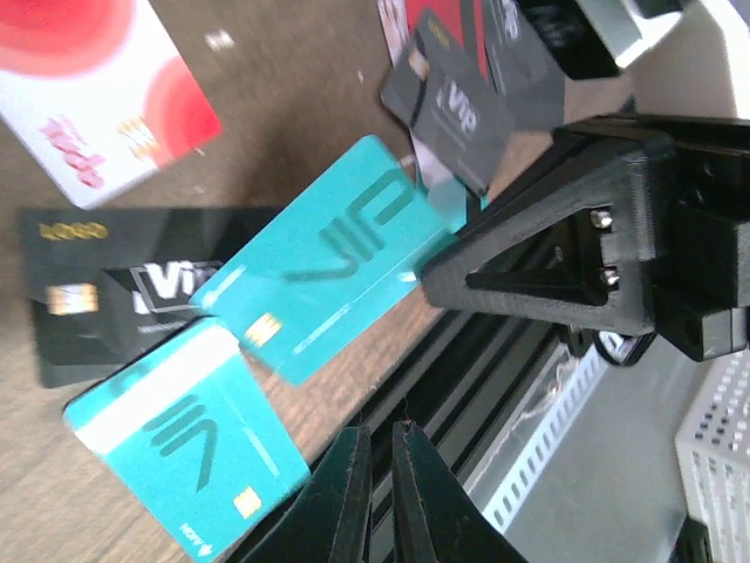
Choose true or false: the teal card at column 185, row 427 is to the left of the black Vip card at column 436, row 90.
A: true
B: false
A
Sliding the teal card at column 185, row 427 straight sideways in the image until it meets the black Vip card at column 436, row 90, which direction would it travel: left or right?
A: left
B: right
B
